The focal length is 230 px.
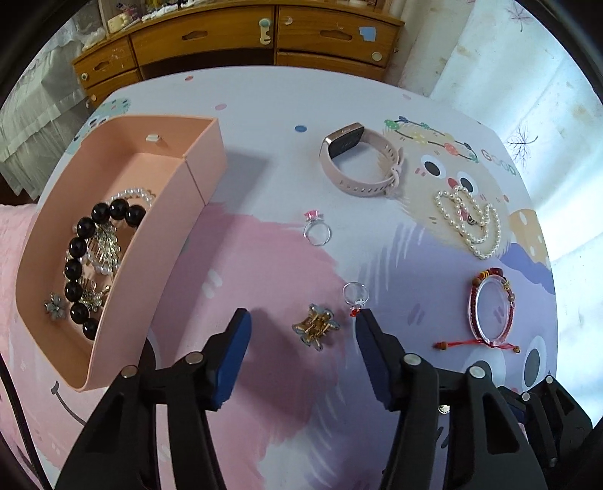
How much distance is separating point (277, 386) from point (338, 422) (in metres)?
0.042

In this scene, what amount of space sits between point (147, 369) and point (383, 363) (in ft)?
0.434

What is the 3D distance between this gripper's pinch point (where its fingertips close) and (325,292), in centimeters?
2.1

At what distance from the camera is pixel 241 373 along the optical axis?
11.5 centimetres

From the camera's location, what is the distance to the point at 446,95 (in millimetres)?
278

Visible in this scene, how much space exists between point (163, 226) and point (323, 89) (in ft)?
0.735

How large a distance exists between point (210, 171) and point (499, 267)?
24.8 cm

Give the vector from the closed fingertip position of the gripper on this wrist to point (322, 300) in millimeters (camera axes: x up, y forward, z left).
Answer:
(9, 3, -13)

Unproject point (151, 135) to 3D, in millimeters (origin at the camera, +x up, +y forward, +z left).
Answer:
(94, 136, 117)

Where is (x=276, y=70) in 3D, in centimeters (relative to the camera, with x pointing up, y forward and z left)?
(23.5, 22.4, 3.1)

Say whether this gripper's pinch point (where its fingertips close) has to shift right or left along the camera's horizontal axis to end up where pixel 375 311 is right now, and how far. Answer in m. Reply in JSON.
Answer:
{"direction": "right", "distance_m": 0.046}

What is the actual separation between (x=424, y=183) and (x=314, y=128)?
0.108m

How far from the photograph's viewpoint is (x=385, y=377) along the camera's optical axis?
0.231ft

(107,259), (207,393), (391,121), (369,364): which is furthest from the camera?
(391,121)

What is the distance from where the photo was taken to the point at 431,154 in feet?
0.624

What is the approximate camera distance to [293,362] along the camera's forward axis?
11.9cm

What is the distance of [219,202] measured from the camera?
0.492ft

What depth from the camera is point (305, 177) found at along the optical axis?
16.3 cm

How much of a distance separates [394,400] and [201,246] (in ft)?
0.436

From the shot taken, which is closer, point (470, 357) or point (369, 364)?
point (369, 364)

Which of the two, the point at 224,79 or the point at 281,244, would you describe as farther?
the point at 224,79

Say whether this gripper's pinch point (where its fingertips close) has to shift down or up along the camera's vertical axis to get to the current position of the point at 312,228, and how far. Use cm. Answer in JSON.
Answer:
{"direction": "up", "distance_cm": 5.2}

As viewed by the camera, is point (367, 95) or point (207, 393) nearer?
point (207, 393)

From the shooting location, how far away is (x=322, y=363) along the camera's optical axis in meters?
0.120

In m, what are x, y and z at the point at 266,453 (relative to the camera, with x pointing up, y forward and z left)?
(-0.115, 0.098, 0.020)

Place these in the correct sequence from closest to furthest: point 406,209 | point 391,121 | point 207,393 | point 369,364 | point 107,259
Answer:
point 207,393 < point 369,364 < point 107,259 < point 406,209 < point 391,121

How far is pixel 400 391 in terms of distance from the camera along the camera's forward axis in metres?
0.062
